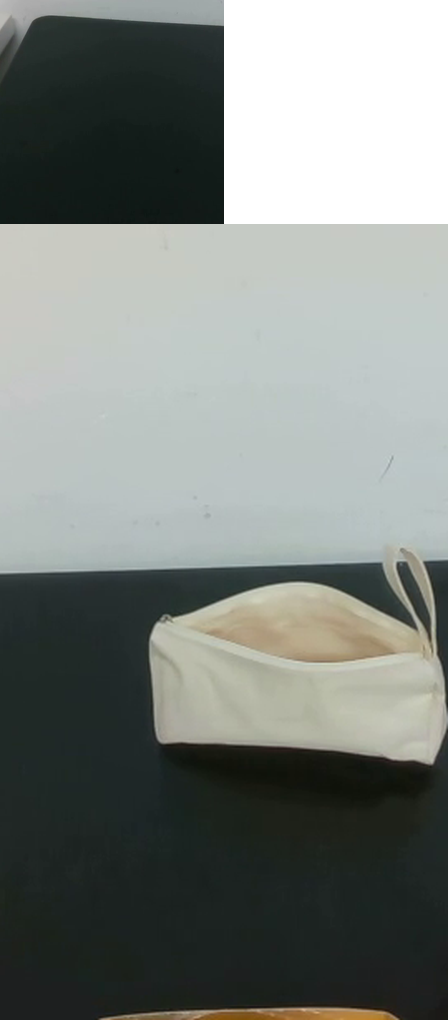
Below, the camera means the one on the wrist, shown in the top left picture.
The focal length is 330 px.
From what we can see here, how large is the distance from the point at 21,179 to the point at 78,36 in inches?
10.54

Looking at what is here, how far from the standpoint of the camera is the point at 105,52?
0.458 metres

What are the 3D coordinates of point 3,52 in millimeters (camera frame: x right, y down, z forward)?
(-174, -96, 548)

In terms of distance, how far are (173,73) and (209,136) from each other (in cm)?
11.9

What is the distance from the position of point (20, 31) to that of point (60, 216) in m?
0.390

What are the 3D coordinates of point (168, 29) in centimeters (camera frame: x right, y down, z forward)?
(9.2, -13.2, 52.7)

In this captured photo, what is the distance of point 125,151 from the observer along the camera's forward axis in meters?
0.314

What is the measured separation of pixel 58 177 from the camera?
28.7cm

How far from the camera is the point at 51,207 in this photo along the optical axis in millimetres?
264

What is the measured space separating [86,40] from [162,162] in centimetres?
24.5

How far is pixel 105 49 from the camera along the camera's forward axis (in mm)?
465

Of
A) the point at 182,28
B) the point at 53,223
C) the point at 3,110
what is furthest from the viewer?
the point at 182,28

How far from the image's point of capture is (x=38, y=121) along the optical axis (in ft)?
1.114

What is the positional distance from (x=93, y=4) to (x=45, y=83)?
0.705 feet

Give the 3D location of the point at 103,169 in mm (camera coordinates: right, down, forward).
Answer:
(-8, 52, 296)

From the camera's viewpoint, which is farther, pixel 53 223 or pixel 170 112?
pixel 170 112

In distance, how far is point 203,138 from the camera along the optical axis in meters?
0.335

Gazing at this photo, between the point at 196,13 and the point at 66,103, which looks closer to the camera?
the point at 66,103

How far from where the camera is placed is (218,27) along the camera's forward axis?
54.8 cm

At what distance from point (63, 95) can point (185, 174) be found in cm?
16.4

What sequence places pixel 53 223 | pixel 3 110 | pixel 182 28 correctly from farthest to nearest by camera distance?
pixel 182 28
pixel 3 110
pixel 53 223

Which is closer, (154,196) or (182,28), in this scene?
(154,196)

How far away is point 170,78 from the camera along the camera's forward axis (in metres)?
0.417
